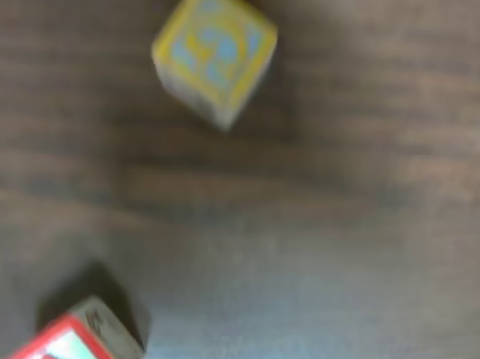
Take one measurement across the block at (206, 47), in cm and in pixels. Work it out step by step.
Real size ≈ 3.3 cm
Opposite edges: (167, 21), (257, 82)
Size in pixels = √((257 − 167)² + (82 − 21)²) = 109 px
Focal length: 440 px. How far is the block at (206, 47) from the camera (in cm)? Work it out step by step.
Distance from the camera = focal length × real size ÷ size in pixels = 440 × 3.3 ÷ 109 = 13.3 cm
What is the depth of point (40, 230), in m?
0.161
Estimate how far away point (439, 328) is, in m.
0.190
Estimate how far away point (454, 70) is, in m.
0.186
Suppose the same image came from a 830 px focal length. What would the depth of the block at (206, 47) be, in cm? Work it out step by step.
Distance from the camera = focal length × real size ÷ size in pixels = 830 × 3.3 ÷ 109 = 25.1 cm
